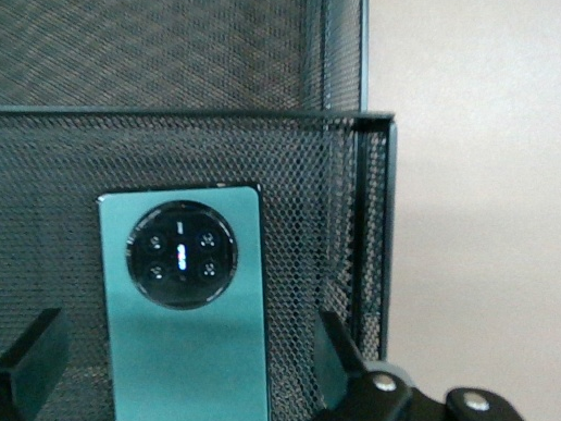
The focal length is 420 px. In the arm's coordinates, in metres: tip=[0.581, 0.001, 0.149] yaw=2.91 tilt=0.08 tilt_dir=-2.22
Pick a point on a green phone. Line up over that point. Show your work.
Green phone: pixel (182, 248)
Where the gripper would land: (195, 306)
Gap right in the picture ≈ -0.005 m
Gap up in the picture ≈ 0.026 m
Picture right, in the arm's axes = (cos(yaw), sin(yaw)) = (cos(2.91), sin(2.91)) = (-0.973, 0.230)
Picture up, in the arm's axes = (-sin(yaw), cos(yaw)) = (-0.230, -0.973)
Move = gap right × picture right + gap up × picture up = -0.005 × (-0.973, 0.230) + 0.026 × (-0.230, -0.973) = (-0.001, -0.026) m
New position = tip + move = (0.581, 0.001) + (-0.001, -0.026) = (0.580, -0.025) m
Length of the move = √((-0.001)² + (-0.026)²) = 0.026 m
Lined up to begin with (within 0.02 m)? 0.026 ≥ 0.02, so no
